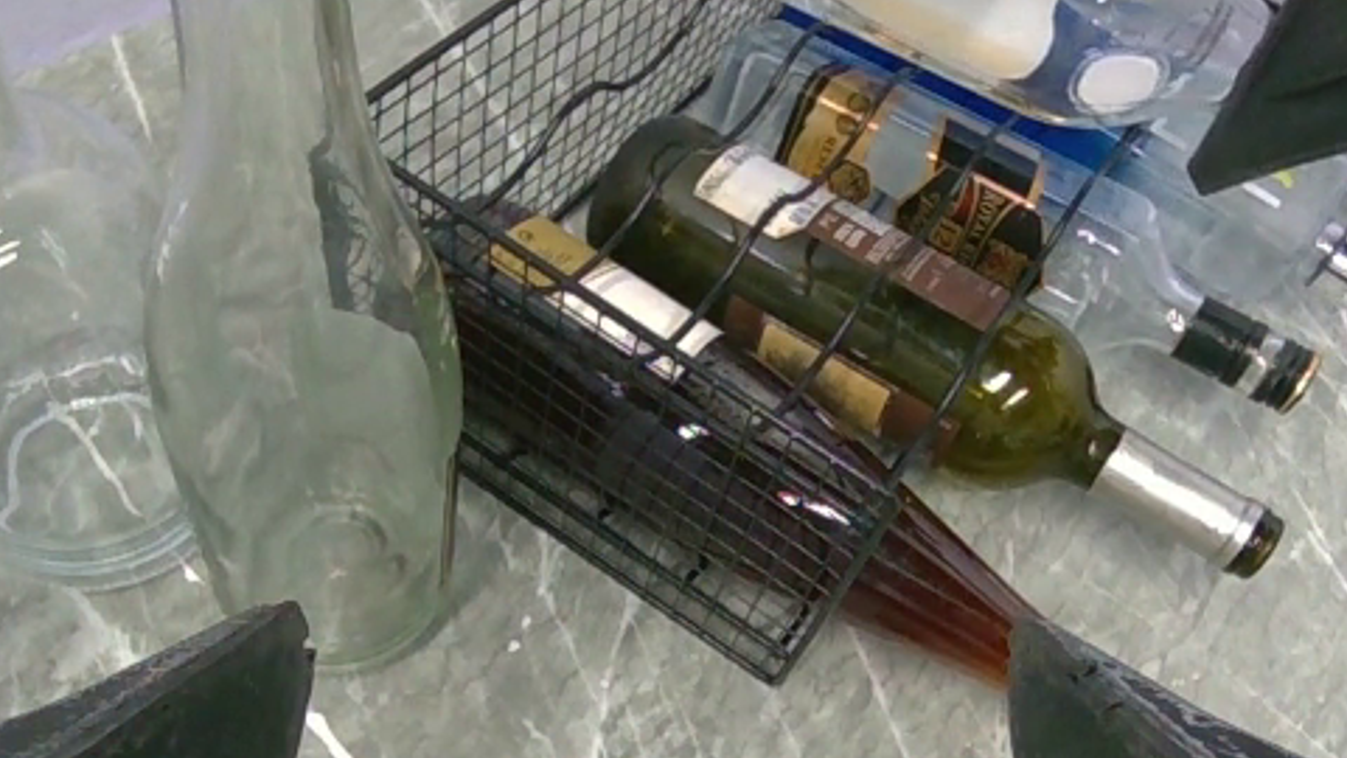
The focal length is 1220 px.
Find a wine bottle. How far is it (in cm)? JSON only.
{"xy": [826, 273], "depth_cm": 45.7}
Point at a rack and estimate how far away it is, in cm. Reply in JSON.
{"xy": [736, 534], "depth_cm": 42.8}
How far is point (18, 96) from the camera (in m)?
0.30
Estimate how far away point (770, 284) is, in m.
0.46
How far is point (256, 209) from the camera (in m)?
0.26
